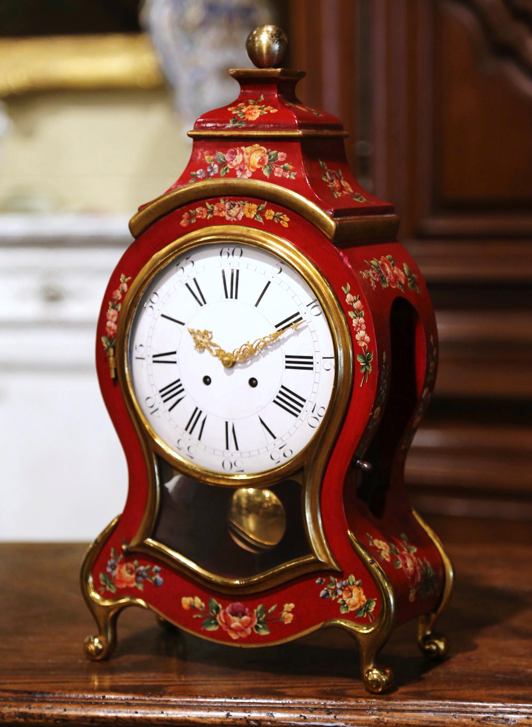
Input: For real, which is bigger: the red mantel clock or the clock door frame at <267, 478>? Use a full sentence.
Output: By real-world size, the winner out of the red mantel clock and the clock door frame at <267, 478> is the red mantel clock.
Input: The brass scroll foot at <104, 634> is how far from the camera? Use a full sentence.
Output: The camera depth at the brass scroll foot at <104, 634> is 133 cm.
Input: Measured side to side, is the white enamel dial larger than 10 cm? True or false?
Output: true
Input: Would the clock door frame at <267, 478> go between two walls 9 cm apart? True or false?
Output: false
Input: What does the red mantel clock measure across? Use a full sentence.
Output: The breadth of the red mantel clock is about 28 cm.
